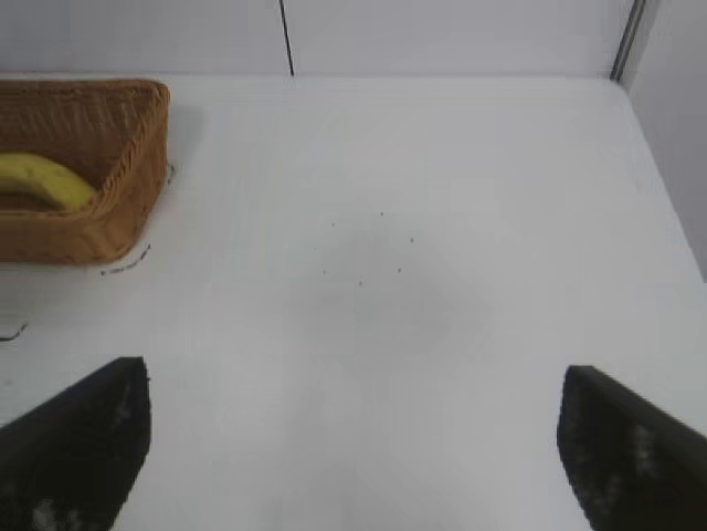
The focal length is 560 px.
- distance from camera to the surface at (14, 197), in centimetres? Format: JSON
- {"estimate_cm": 54.1}
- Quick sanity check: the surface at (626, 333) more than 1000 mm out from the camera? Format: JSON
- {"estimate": false}
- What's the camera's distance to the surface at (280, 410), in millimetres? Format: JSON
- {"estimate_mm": 389}
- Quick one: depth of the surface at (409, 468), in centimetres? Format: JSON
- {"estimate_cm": 35.9}
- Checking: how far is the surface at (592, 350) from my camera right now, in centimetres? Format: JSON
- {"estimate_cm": 41.6}
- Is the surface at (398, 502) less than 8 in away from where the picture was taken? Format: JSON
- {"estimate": false}
